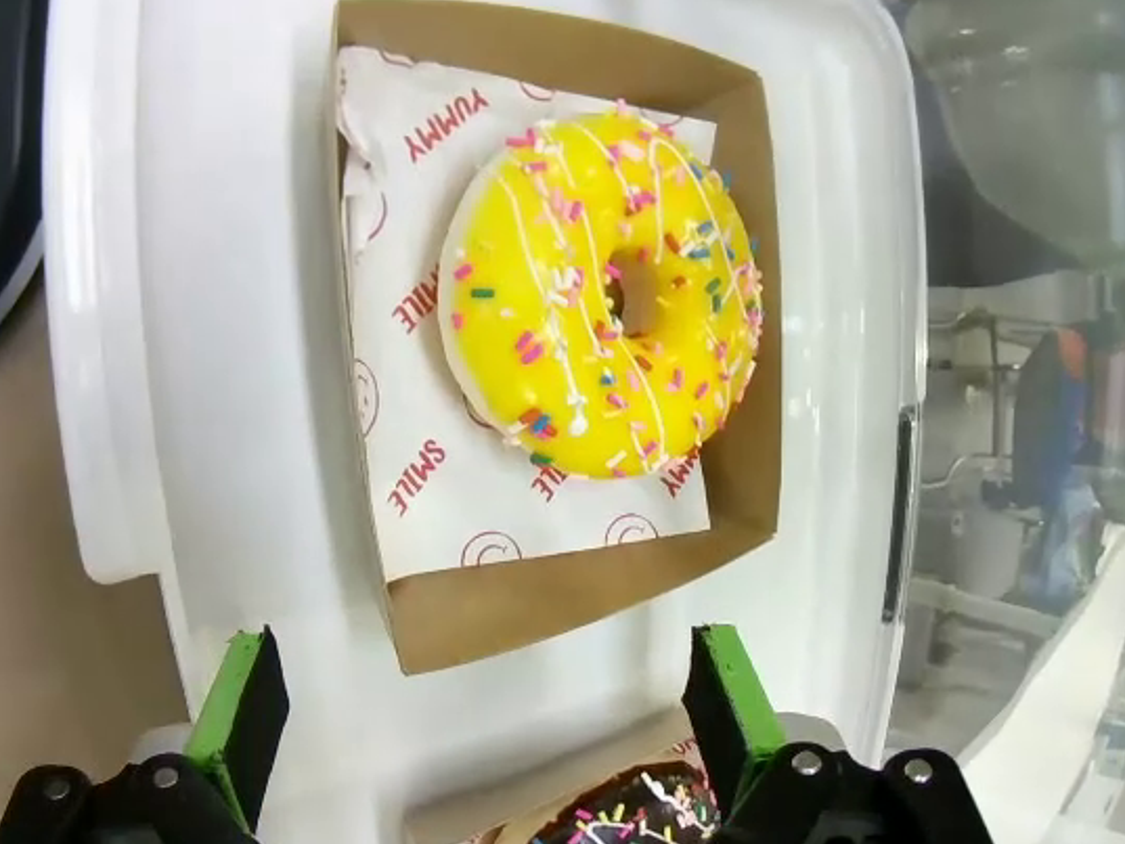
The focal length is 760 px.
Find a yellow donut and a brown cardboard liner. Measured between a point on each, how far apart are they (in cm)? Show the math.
Yellow donut: pixel (591, 204), depth ≈ 17.0 cm
Brown cardboard liner: pixel (453, 616), depth ≈ 17.6 cm
Gap across the image ≈ 10.2 cm
Depth gap = 17.6 − 17.0 = 0.6 cm
Distance = √(gap across the image² + depth gap²) = √(10.2² + 0.6²) = 10.2 cm
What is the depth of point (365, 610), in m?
0.19
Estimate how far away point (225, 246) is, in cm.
15.8
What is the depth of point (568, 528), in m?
0.21
